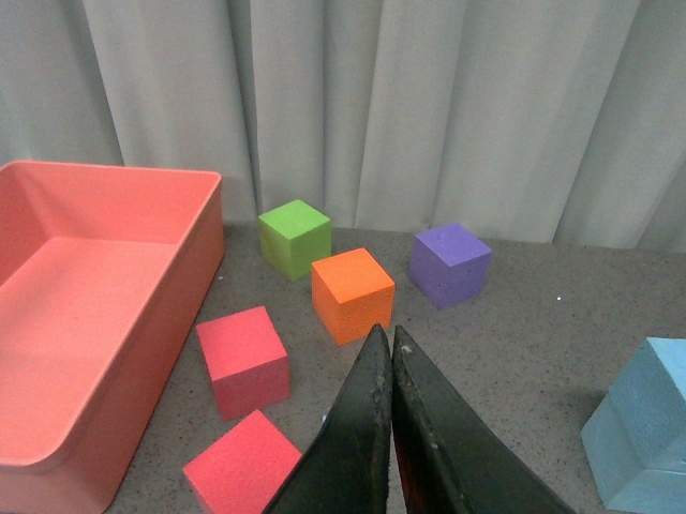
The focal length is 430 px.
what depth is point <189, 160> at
53.7 centimetres.
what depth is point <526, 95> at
45.6 centimetres.
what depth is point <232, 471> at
25.2 centimetres.
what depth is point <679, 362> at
25.6 centimetres.
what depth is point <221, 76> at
46.8 centimetres.
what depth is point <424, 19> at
41.3 centimetres.
